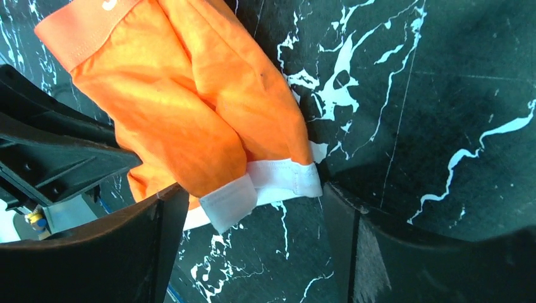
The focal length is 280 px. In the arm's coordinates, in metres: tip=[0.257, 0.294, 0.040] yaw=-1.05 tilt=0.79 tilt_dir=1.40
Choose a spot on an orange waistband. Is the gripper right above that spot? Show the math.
Orange waistband: at (73, 31)
Going straight down, the gripper lands at: (273, 174)
Offset right in the image ~ -0.123 m
Offset up in the image ~ 0.079 m
Image right, in the arm's axes = (cos(yaw), sin(yaw)) = (cos(-1.05), sin(-1.05)) = (0.498, -0.867)
Image up, in the arm's axes = (-sin(yaw), cos(yaw)) = (0.867, 0.498)
Move = offset right * image right + offset up * image up = -0.123 * (0.498, -0.867) + 0.079 * (0.867, 0.498) = (0.007, 0.146) m
New position = tip + move = (0.257, 0.294) + (0.007, 0.146) = (0.264, 0.440) m
Distance to move = sqrt(0.007**2 + 0.146**2) = 0.146 m
Lined up (within 0.02 m)? 0.146 >= 0.02, so no
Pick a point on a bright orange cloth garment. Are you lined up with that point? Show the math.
Bright orange cloth garment: at (162, 58)
Going straight down, the gripper lands at: (273, 174)
Offset right in the image ~ -0.069 m
Offset up in the image ~ 0.064 m
Image right, in the arm's axes = (cos(yaw), sin(yaw)) = (cos(-1.05), sin(-1.05)) = (0.498, -0.867)
Image up, in the arm's axes = (-sin(yaw), cos(yaw)) = (0.867, 0.498)
Move = offset right * image right + offset up * image up = -0.069 * (0.498, -0.867) + 0.064 * (0.867, 0.498) = (0.021, 0.092) m
New position = tip + move = (0.257, 0.294) + (0.021, 0.092) = (0.278, 0.386) m
Distance to move = sqrt(0.021**2 + 0.092**2) = 0.094 m
Lined up (within 0.02 m)? 0.094 >= 0.02, so no
